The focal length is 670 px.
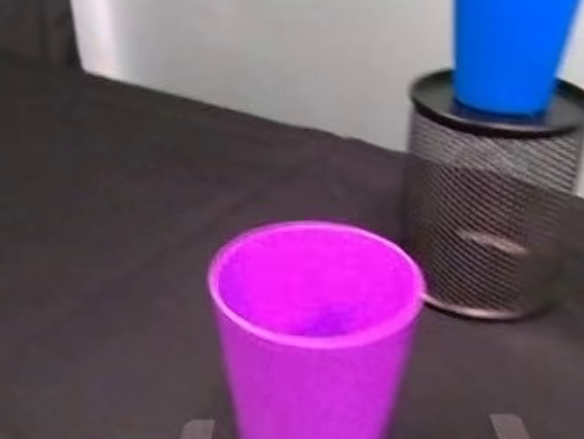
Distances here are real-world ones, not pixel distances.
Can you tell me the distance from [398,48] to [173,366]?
0.584 m

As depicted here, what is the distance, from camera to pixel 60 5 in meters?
0.924

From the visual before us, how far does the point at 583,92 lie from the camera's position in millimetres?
310

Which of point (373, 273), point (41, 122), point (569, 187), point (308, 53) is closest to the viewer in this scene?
point (373, 273)

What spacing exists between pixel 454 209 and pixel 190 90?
750mm

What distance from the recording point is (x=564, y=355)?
29.3cm

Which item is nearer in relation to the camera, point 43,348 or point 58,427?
point 58,427

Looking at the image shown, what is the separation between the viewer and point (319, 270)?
0.753 ft

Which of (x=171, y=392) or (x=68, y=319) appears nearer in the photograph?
(x=171, y=392)

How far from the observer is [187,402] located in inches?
10.51

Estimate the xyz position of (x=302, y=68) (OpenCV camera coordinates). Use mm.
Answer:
(13, -195, 864)

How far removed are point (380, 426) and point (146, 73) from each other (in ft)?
2.972

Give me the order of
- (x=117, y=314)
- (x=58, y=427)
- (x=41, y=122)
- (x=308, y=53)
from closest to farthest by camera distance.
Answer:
(x=58, y=427)
(x=117, y=314)
(x=41, y=122)
(x=308, y=53)

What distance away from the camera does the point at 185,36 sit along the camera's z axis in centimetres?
95.2

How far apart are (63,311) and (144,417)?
0.287ft

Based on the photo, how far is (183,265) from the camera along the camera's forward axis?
0.357 meters

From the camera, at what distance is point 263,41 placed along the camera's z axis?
0.880 meters

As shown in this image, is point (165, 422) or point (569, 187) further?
point (569, 187)

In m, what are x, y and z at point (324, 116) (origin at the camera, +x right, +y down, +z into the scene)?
(0.043, -0.136, 0.877)

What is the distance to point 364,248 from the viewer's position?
0.222m

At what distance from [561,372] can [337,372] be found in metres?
0.153

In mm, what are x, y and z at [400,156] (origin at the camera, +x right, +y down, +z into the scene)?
(77, -44, 472)

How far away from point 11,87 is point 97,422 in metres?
0.444
